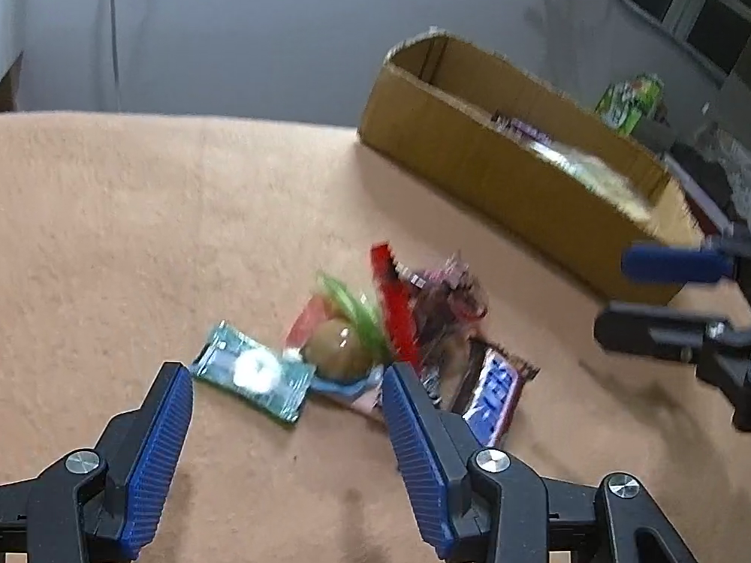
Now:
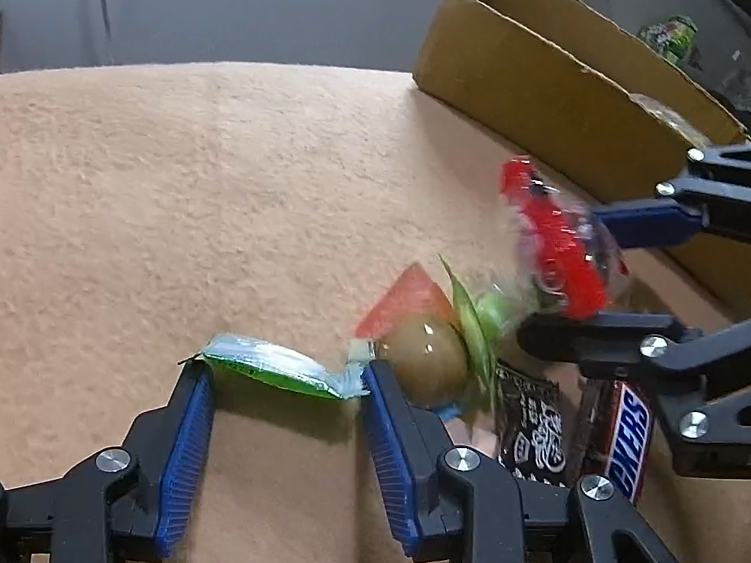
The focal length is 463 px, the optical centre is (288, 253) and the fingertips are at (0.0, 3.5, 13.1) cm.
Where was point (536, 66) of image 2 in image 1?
[449, 125]
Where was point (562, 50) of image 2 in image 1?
[472, 112]
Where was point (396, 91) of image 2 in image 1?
[342, 144]
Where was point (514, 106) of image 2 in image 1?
[435, 157]
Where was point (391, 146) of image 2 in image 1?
[330, 185]
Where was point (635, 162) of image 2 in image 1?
[535, 200]
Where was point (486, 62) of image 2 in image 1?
[412, 123]
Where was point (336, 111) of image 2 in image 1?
[291, 158]
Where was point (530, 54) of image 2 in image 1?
[444, 116]
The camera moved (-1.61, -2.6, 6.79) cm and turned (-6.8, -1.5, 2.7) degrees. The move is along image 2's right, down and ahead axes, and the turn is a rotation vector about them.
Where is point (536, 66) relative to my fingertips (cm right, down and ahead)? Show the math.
In image 1: (449, 125)
Lens distortion: too large to triangulate
Estimated depth ~ 17.9 cm
Right of the camera ~ 11.5 cm
Down from the camera ~ -8.7 cm
Offset = (right, down, depth) - fingertips = (11.5, -8.7, 17.9) - (0.0, 3.5, 13.1) = (11.5, -12.2, 4.8) cm
Between the fingers? no
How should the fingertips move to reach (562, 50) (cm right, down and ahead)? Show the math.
In image 1: (472, 112)
Lens distortion: too large to triangulate
Estimated depth ~ 16.5 cm
Right of the camera ~ 12.2 cm
Down from the camera ~ -9.0 cm
Offset = (right, down, depth) - fingertips = (12.2, -9.0, 16.5) - (0.0, 3.5, 13.1) = (12.2, -12.5, 3.4) cm
Between the fingers? no
